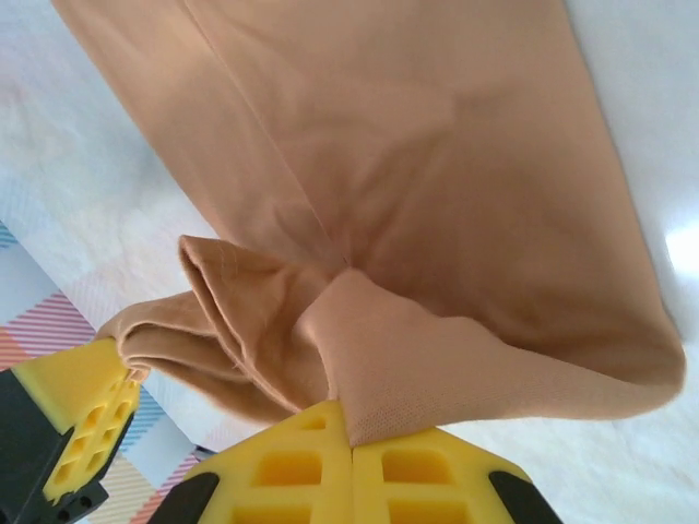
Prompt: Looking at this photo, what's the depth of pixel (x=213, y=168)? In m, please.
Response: About 0.234 m.

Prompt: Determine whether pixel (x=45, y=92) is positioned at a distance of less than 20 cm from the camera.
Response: no

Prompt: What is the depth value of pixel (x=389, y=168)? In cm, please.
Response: It's roughly 17.0 cm from the lens.

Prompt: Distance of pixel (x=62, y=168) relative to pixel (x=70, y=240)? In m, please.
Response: Roughly 0.122 m in a straight line.

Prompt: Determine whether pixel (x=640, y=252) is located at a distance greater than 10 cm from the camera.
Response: yes

